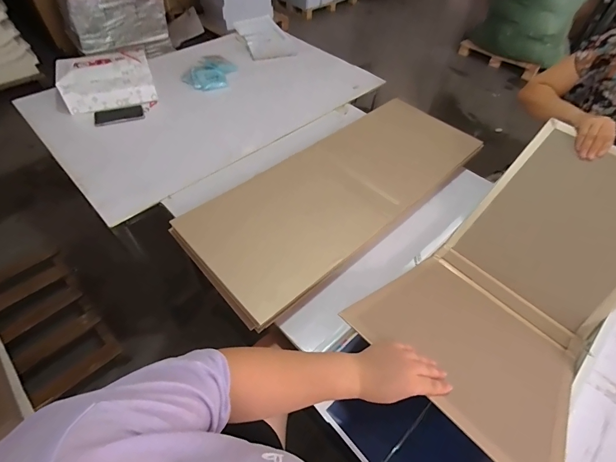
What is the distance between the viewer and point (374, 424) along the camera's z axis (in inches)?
25.30

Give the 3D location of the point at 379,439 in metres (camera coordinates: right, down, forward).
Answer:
(0.134, 0.392, 0.623)

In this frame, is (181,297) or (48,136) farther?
(181,297)

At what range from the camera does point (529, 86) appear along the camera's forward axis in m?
1.028

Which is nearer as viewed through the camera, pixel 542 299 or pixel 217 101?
pixel 542 299

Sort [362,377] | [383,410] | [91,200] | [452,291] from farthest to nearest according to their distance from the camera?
[91,200] > [452,291] > [383,410] > [362,377]

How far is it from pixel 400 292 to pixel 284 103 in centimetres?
101.9

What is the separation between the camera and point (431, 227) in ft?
3.169

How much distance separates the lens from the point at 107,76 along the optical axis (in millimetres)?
1161

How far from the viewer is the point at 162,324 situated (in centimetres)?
141.2

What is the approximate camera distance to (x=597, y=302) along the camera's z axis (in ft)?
2.459

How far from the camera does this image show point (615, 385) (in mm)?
692

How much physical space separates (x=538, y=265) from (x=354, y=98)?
88.9 cm

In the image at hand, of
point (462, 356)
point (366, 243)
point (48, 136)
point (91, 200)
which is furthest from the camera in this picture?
point (48, 136)

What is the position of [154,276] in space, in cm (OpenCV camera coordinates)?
(-65.9, 19.7, 142.8)

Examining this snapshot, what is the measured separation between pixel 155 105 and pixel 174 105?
0.222 ft

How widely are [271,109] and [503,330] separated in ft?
3.704

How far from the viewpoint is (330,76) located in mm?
1441

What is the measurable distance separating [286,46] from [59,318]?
158.8 centimetres

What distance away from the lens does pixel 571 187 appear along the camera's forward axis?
84.0 cm

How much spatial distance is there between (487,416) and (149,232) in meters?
1.317

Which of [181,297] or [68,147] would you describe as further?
[181,297]

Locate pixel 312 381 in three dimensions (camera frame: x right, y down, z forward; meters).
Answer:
(0.006, 0.210, 0.463)
